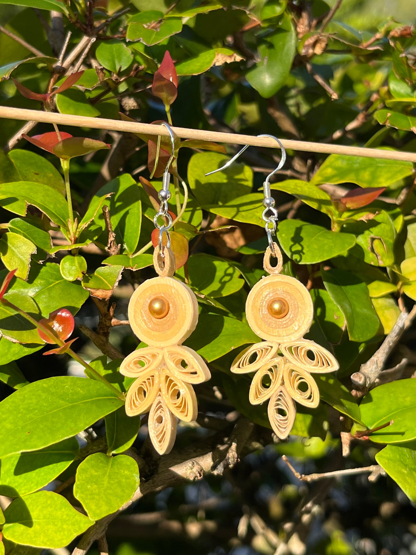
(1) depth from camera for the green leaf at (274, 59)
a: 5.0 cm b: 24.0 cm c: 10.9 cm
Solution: b
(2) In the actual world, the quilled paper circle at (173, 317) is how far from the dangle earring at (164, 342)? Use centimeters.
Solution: 0.6 cm
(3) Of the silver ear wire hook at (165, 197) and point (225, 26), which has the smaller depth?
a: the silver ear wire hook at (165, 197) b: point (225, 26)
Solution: a
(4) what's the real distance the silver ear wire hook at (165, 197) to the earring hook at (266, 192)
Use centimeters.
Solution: 2.5 cm
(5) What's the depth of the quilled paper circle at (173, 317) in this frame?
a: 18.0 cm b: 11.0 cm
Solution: a
